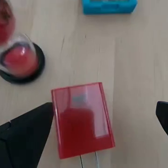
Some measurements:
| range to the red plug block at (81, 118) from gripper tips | 1 inch |
